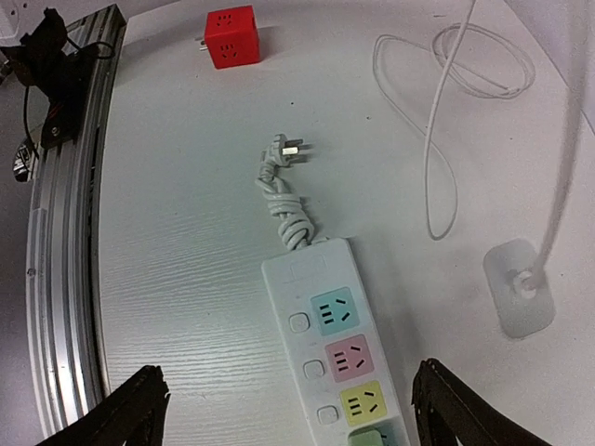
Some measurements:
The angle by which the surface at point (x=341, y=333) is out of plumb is 90 degrees.
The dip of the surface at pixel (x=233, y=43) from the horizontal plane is 86 degrees.
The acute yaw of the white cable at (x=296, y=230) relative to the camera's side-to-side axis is 83 degrees.
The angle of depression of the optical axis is 72 degrees.
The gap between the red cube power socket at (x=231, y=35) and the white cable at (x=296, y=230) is 5.3 in.
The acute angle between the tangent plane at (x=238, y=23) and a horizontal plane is 5 degrees.
